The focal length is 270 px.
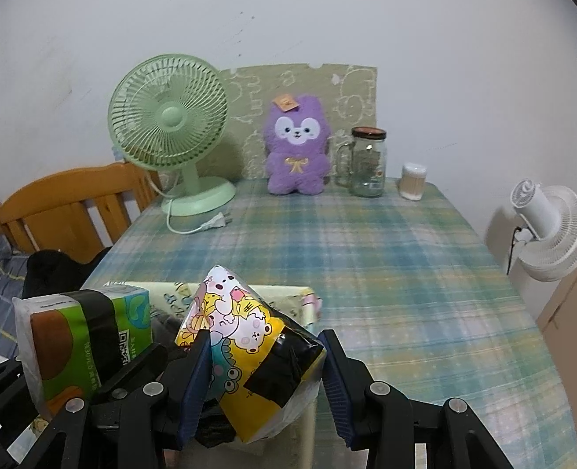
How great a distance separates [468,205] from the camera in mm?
683

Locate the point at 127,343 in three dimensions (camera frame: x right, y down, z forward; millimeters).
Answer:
(-77, 51, 106)

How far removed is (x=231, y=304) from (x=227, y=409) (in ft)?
0.155

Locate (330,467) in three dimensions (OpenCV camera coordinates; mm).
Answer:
(40, 187, 159)

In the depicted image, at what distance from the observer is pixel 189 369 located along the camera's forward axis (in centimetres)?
8.1

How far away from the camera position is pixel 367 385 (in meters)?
0.075

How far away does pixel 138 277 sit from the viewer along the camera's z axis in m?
0.375

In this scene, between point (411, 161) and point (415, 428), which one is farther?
point (411, 161)

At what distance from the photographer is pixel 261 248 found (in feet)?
1.382

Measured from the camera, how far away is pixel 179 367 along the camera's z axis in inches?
3.23

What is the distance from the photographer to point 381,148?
51.3 centimetres

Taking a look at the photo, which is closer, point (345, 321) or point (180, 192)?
point (345, 321)

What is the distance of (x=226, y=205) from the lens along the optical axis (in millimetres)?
560

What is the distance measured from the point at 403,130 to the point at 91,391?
28.14 inches

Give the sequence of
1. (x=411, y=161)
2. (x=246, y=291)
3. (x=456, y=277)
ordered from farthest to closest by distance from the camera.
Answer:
(x=411, y=161) → (x=456, y=277) → (x=246, y=291)

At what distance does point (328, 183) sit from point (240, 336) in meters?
0.560

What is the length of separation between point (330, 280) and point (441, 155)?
518 mm

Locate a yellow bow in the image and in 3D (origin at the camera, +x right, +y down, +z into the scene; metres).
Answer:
(297,163), at (0.019, -0.145, 0.545)

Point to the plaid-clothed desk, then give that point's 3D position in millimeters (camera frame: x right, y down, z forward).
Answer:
(400,274), at (160, 52, 359)
